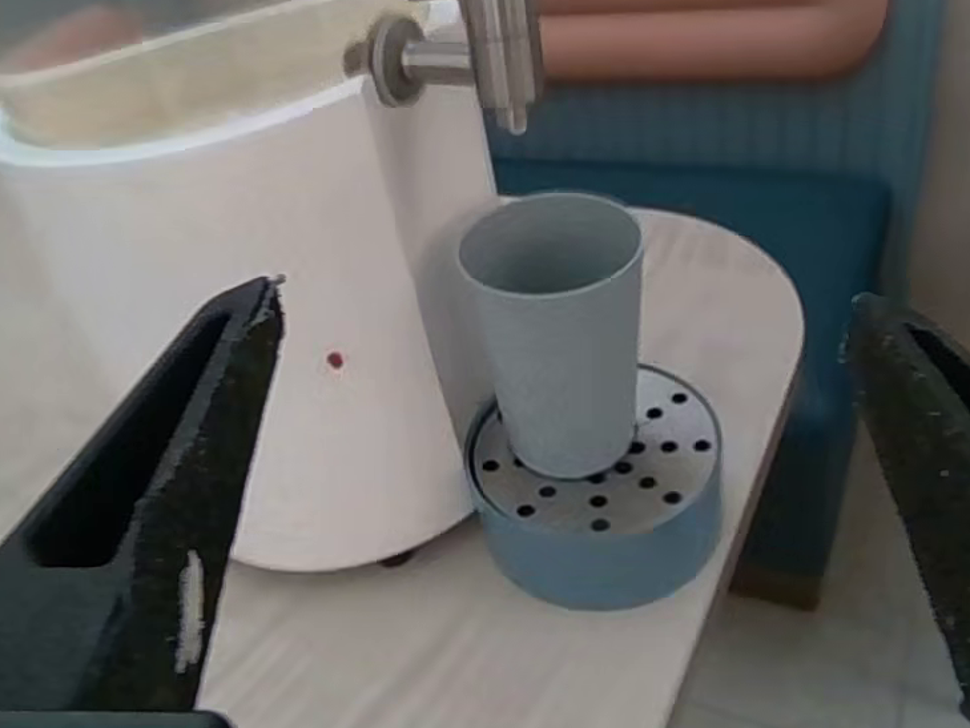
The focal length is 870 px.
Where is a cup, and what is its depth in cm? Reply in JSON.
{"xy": [551, 253], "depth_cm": 38.9}
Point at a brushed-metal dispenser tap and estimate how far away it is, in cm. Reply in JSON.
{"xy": [491, 63], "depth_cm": 30.9}
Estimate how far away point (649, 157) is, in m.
1.33
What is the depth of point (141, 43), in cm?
29.6
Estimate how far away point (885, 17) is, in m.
1.09
